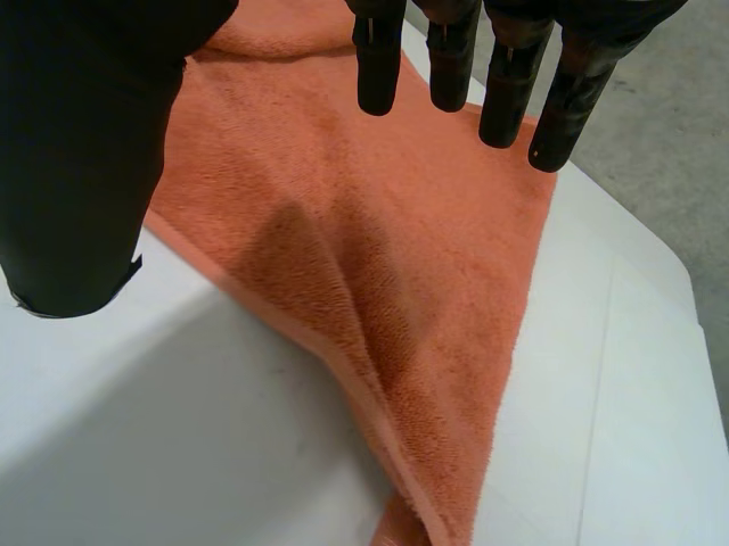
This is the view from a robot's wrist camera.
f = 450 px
<question>How far is point (412, 510) located from point (565, 237)?
Options: 19.5 centimetres | 33.9 centimetres</question>
<answer>33.9 centimetres</answer>
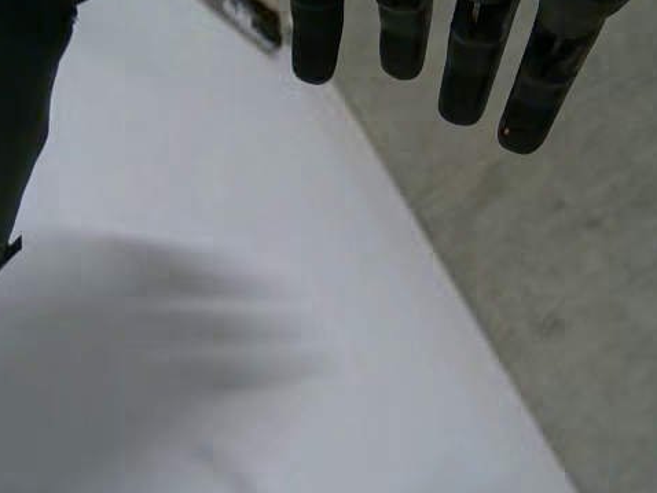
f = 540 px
<question>How far is point (176, 470) located from point (6, 300)?
Options: 11.5 centimetres | 8.1 centimetres | 16.3 centimetres | 5.7 centimetres</question>
<answer>8.1 centimetres</answer>
